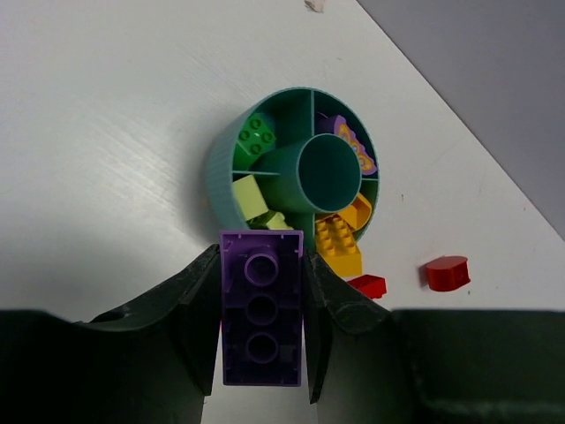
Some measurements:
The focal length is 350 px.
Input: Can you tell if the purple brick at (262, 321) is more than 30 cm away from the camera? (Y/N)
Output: N
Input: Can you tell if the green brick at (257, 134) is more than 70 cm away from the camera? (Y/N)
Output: N
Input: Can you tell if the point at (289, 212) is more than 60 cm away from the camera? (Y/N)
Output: N
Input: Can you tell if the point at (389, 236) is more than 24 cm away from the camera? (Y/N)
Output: Y
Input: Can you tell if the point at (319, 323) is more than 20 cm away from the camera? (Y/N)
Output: N
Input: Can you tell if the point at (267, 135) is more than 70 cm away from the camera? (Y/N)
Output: N
